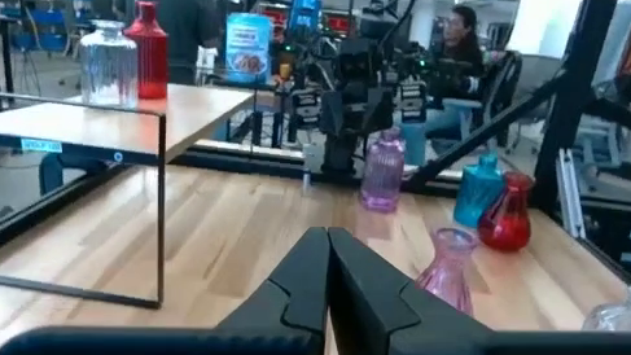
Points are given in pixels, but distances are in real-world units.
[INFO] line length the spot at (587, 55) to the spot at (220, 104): 583 mm
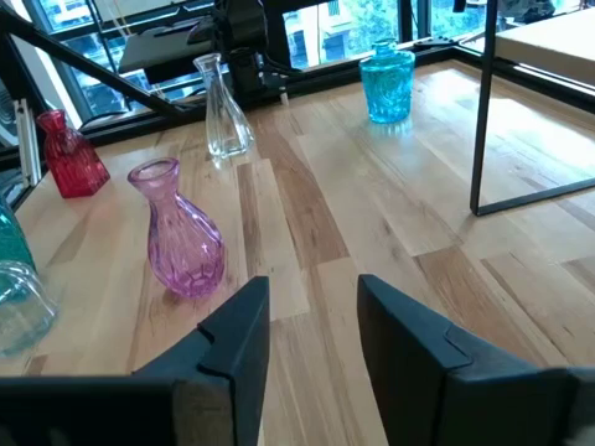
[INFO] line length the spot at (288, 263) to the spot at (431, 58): 566 mm
